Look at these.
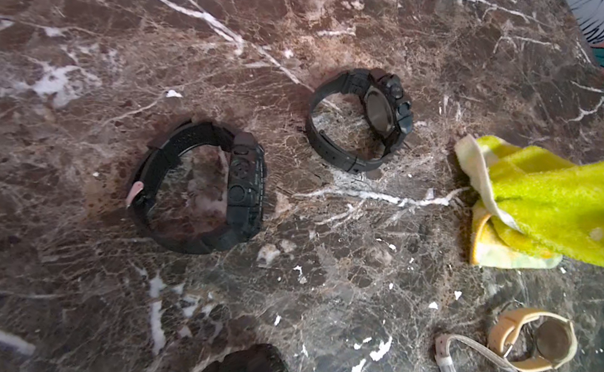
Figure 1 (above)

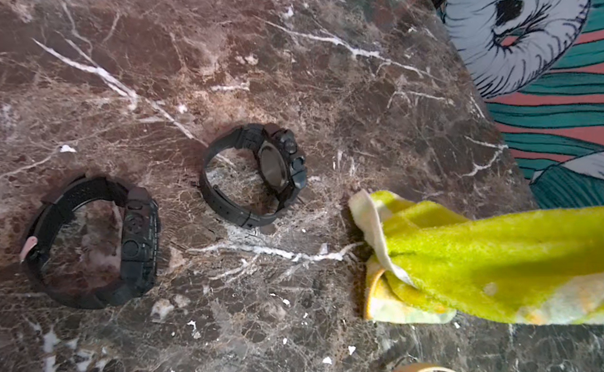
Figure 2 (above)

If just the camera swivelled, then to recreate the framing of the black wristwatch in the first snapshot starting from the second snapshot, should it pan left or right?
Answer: left
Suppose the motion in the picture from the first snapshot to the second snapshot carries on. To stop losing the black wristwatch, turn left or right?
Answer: left
